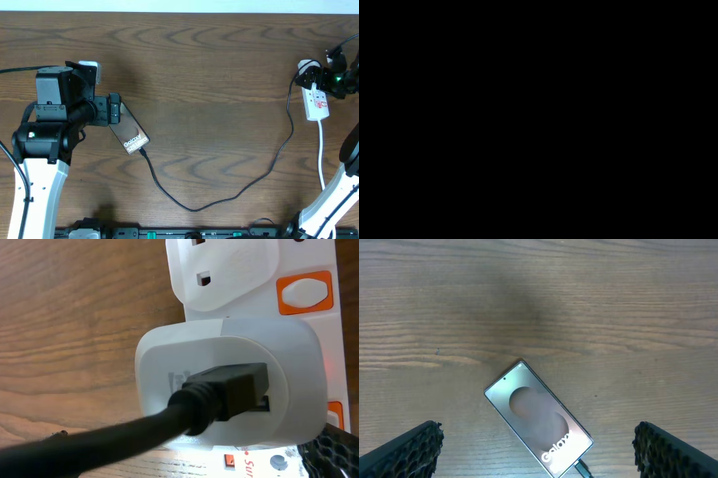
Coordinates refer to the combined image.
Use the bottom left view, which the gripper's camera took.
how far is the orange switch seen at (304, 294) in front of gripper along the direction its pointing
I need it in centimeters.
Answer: 2.2 centimeters along the approach axis.
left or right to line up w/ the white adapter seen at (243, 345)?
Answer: Should be right.
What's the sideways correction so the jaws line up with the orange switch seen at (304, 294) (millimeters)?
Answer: 51 millimeters to the right, approximately.
